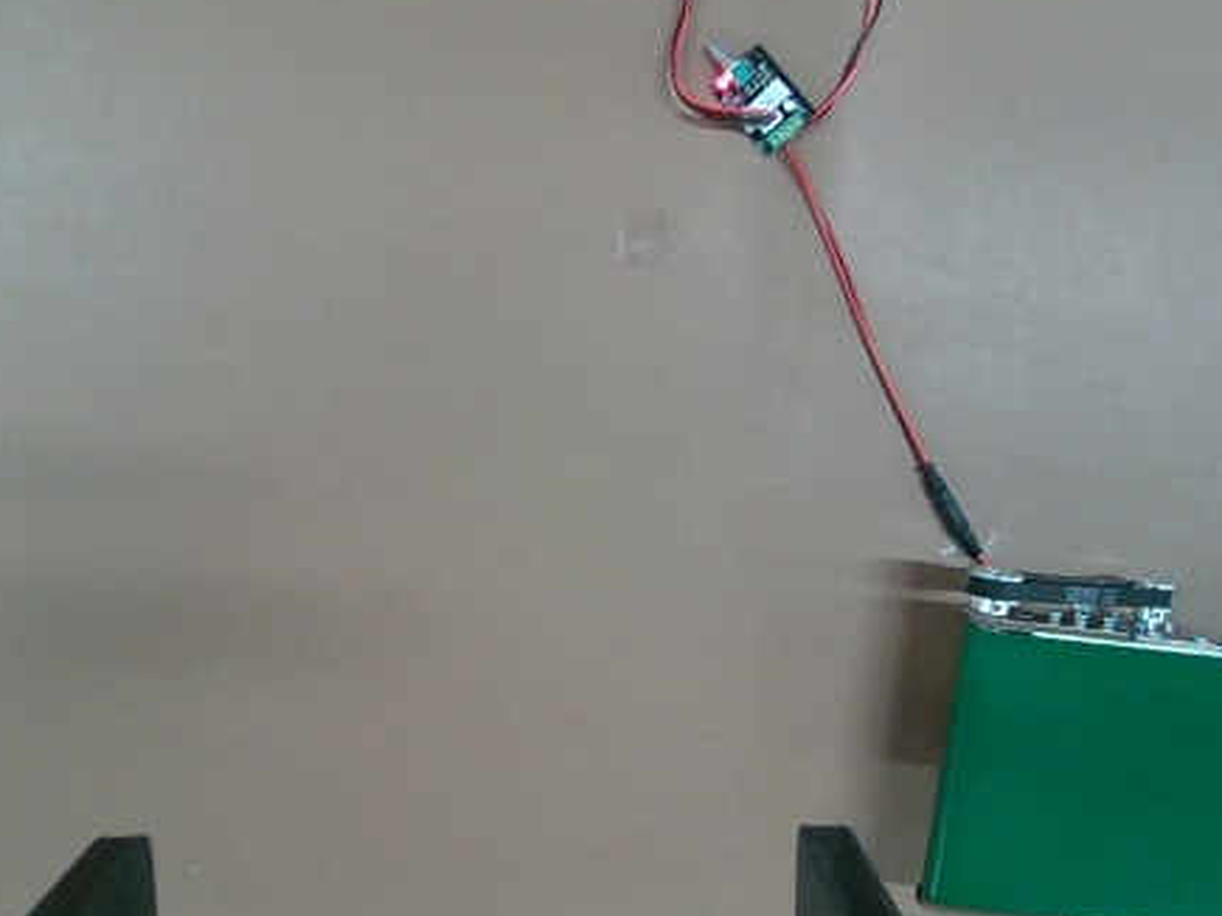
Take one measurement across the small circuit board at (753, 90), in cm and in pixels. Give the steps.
True size ≈ 6.5 cm
Edge pixels: (715, 45), (794, 137)
Apparent size = √((794 - 715)² + (137 - 45)²) = 121 px
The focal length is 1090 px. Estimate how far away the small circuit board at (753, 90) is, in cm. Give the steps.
Distance = focal length · true size / apparent size = 1090 · 6.5 / 121 = 58.6 cm
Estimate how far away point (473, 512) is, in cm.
60.6
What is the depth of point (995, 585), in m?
0.55
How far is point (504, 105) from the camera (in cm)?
58.3
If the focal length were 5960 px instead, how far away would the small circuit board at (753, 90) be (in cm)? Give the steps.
Distance = focal length · true size / apparent size = 5960 · 6.5 / 121 = 320.2 cm
